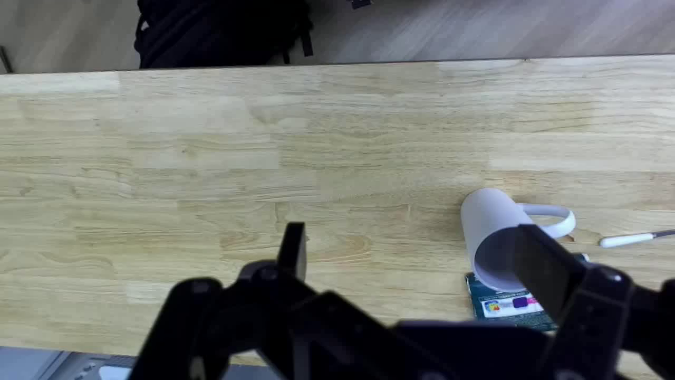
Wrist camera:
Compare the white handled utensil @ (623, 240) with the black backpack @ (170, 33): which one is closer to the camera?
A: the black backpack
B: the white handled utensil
B
